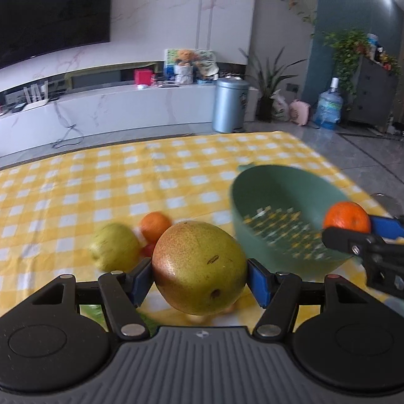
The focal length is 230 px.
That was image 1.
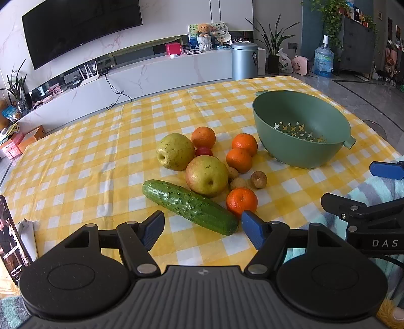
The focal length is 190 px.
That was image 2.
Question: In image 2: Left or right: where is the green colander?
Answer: right

